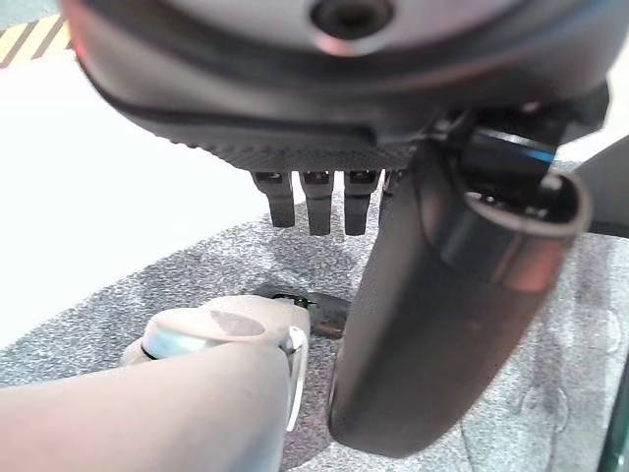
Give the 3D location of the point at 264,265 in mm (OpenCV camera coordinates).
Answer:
(-109, 27, 488)

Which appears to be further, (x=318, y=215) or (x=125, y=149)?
(x=125, y=149)

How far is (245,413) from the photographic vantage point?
0.142m

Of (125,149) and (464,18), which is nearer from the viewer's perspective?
(464,18)

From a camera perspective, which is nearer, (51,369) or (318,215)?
(318,215)

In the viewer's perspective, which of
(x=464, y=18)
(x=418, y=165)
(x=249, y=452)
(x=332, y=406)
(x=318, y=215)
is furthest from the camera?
(x=318, y=215)

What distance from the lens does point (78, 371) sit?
441 mm

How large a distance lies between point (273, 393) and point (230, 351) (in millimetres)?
41

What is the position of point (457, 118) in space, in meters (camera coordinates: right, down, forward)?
(0.023, -0.024, 0.054)

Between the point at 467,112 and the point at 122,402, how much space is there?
0.133m

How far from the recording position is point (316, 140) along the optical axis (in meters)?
0.065

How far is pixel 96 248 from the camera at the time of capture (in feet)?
1.523

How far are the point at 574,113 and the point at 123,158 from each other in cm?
58.9

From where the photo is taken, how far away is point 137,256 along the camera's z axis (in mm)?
469

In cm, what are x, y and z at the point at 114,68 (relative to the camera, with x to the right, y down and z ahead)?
(-3.7, -3.1, 5.0)

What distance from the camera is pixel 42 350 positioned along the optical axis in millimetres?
439

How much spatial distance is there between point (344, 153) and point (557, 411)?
0.688 meters

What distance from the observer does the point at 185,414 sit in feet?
0.362

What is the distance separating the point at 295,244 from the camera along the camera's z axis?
19.65 inches

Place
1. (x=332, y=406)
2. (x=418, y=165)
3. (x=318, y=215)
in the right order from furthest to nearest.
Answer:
(x=318, y=215)
(x=332, y=406)
(x=418, y=165)

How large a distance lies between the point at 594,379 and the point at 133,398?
735mm

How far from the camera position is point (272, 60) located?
0.048 meters

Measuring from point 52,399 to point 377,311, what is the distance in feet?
0.346
